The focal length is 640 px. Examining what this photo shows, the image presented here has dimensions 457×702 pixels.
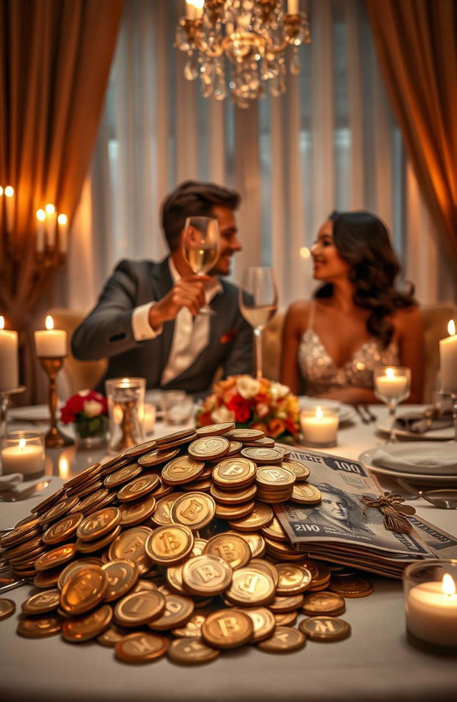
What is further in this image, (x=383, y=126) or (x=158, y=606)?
(x=383, y=126)

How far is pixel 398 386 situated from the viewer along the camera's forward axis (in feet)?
5.00

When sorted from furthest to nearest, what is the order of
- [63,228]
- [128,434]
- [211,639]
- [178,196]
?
[63,228] → [178,196] → [128,434] → [211,639]

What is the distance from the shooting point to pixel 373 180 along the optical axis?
4062 millimetres

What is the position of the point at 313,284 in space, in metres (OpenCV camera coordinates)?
(0.53, -0.42, 4.02)

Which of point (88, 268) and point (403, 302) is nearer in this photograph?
point (403, 302)

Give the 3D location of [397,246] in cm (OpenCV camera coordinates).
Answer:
(107, -66, 408)

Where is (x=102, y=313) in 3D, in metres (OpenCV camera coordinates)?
(-0.47, -0.14, 2.39)

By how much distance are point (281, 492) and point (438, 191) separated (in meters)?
3.45

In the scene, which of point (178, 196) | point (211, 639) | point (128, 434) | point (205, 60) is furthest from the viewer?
point (178, 196)

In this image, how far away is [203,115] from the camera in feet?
13.2

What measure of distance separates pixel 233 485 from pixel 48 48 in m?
3.74

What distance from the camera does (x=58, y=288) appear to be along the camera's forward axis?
159 inches

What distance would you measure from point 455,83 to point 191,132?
1.58 metres

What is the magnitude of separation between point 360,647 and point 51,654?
0.90 feet

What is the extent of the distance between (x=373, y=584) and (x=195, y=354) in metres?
2.15

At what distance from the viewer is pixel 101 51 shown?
3.79 m

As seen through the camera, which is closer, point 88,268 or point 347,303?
point 347,303

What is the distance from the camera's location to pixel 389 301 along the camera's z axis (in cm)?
304

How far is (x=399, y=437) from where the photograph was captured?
1542 mm

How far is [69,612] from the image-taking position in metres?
0.62

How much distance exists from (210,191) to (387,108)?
5.92 ft

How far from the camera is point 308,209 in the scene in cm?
407
